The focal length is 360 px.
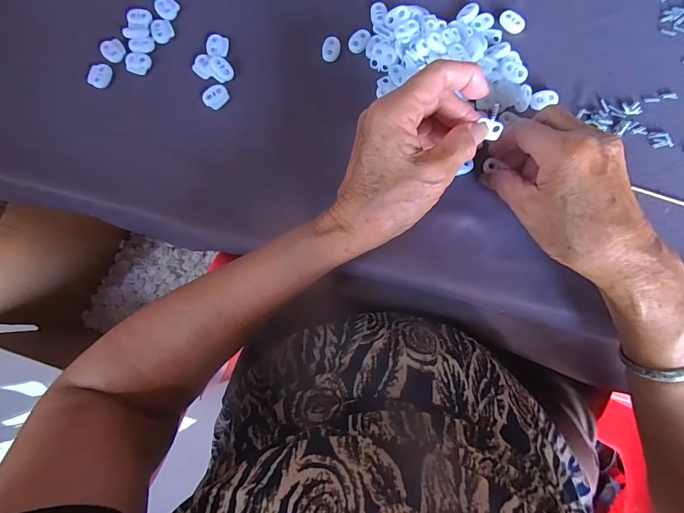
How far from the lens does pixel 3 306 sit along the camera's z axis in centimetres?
58.6

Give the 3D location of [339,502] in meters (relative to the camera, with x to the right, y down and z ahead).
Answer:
(-0.001, 0.121, 0.179)

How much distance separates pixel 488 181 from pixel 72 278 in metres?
0.781

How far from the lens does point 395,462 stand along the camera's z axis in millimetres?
209

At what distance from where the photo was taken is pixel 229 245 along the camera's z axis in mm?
329

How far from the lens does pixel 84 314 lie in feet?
2.450

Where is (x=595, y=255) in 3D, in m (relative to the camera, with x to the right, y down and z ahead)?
(0.156, -0.001, 0.223)

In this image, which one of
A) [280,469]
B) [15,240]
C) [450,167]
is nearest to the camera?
[280,469]

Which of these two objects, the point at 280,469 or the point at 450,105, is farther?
the point at 450,105

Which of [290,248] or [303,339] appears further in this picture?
[303,339]

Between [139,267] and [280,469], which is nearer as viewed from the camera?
[280,469]

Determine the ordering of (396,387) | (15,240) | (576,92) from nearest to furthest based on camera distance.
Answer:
1. (396,387)
2. (576,92)
3. (15,240)

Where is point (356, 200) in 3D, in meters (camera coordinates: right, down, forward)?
(0.009, -0.035, 0.222)

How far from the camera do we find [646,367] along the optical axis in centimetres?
23.4

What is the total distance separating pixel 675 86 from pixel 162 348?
46.2cm

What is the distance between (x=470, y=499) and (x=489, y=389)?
94mm

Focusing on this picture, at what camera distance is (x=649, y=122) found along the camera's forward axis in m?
0.306

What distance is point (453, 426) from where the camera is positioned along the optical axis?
9.54 inches

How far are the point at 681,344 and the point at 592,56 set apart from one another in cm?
25.1

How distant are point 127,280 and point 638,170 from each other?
2.738 ft

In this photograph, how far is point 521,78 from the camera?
30.5 centimetres

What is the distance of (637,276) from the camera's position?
0.712ft

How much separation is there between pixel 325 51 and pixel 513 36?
16.8cm
